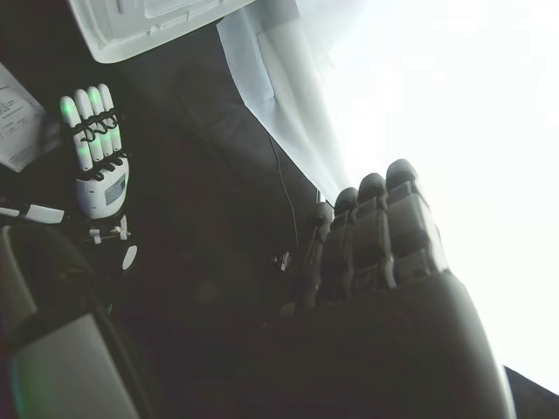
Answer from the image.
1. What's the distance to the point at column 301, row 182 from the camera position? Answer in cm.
66.7
